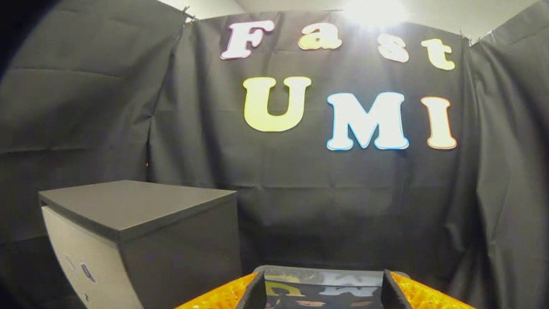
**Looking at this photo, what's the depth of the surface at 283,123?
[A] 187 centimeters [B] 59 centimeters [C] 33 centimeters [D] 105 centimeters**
D

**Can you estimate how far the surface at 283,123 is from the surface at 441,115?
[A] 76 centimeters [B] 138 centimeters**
A

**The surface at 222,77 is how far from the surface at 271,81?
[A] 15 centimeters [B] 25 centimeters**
B

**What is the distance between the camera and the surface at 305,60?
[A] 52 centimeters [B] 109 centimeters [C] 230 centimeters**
B

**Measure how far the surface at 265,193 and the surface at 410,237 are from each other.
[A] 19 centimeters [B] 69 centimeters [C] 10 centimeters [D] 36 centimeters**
B

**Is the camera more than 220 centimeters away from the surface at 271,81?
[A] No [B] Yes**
A

